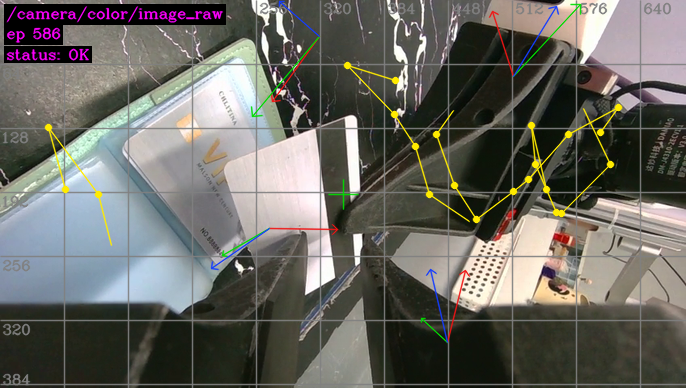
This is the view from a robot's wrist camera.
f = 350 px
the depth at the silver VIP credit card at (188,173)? 159 mm
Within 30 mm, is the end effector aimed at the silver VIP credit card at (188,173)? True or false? false
